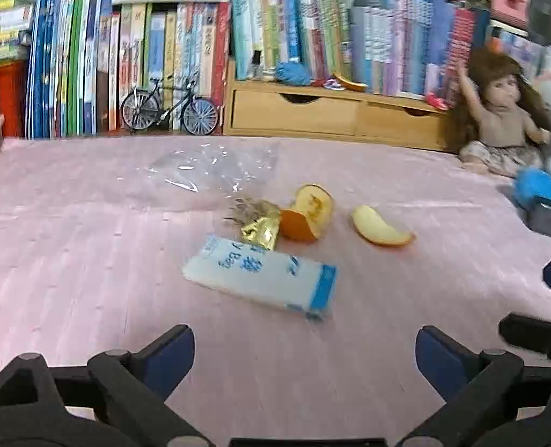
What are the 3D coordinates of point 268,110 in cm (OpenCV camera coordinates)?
(-1.4, -20.0, 69.0)

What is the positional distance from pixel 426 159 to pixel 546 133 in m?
0.232

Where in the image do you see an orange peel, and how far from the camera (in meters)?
[308, 221], 0.367 meters

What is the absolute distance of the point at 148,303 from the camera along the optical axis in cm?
28.2

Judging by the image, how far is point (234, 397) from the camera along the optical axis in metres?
0.219

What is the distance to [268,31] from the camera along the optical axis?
2.236 ft

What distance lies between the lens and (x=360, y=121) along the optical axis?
2.401 ft

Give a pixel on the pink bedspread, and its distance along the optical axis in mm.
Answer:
(42, 272), 295 mm

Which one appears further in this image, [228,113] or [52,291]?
[228,113]

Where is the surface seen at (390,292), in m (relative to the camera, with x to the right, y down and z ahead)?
(0.096, 0.058, 0.322)

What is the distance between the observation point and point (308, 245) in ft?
1.239

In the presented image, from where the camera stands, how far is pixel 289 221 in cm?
36.4

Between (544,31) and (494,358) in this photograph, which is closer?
(494,358)

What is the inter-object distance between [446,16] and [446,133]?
24.9cm

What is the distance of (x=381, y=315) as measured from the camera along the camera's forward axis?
0.970 feet

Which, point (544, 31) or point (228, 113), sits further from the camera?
point (544, 31)

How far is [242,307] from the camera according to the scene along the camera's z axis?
0.290 m

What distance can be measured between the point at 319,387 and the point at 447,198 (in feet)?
1.265

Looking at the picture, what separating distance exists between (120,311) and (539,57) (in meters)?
0.905
